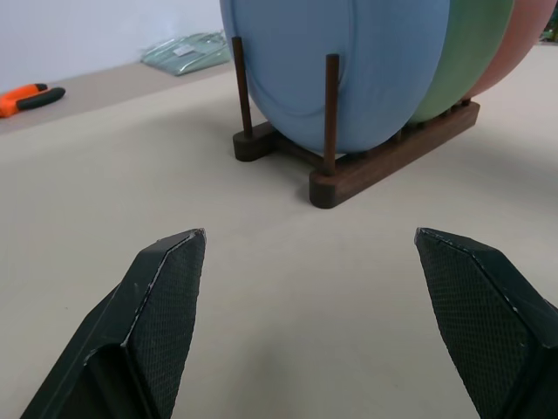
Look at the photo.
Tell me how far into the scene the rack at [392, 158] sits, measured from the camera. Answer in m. 0.261m or so.
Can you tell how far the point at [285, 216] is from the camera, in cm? 23.0cm, roughly.
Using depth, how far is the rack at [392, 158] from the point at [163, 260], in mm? It comes to 224mm.
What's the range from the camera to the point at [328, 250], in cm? I'd estimate 20.0cm.
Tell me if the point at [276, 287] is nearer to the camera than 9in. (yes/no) yes
